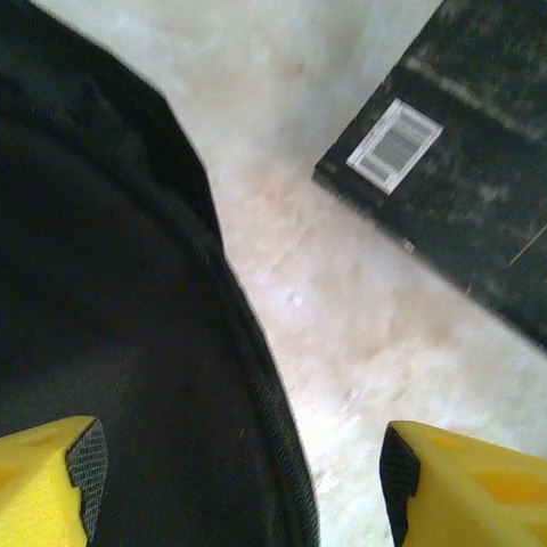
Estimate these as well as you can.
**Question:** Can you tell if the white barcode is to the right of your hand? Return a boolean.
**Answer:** True

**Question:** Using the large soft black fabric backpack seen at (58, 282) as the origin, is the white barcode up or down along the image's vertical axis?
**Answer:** Up

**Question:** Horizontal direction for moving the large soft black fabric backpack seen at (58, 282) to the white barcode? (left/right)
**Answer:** Right

